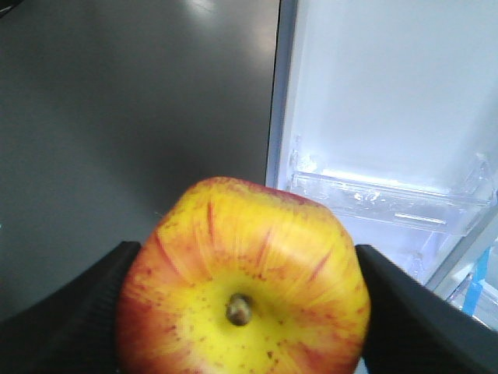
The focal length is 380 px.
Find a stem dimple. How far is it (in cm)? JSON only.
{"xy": [239, 313], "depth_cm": 9.2}
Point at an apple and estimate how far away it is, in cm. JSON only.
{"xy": [244, 284], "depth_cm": 9.2}
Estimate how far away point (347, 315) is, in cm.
9.2
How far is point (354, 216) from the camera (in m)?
0.57
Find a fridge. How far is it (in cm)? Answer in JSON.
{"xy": [384, 126], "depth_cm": 54.0}
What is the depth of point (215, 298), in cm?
9.3
